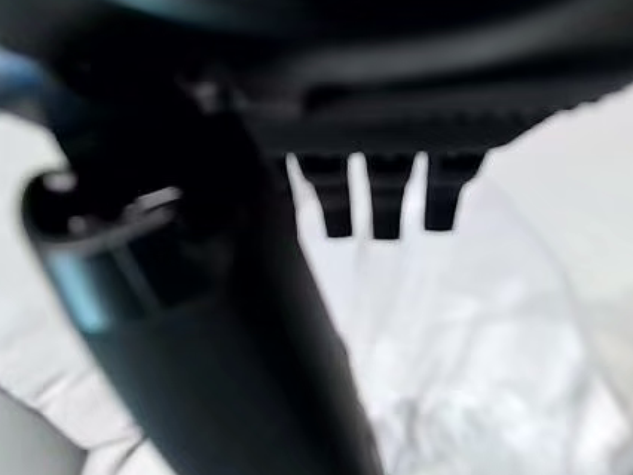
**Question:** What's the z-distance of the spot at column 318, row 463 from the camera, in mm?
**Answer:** 72

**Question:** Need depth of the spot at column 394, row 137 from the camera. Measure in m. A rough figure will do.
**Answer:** 0.07

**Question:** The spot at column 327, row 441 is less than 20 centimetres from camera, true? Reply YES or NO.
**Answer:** YES

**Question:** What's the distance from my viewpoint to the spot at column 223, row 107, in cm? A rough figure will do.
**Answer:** 6

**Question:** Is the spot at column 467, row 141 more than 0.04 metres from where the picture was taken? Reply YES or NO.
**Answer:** YES

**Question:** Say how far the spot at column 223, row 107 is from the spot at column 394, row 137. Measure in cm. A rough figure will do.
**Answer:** 3

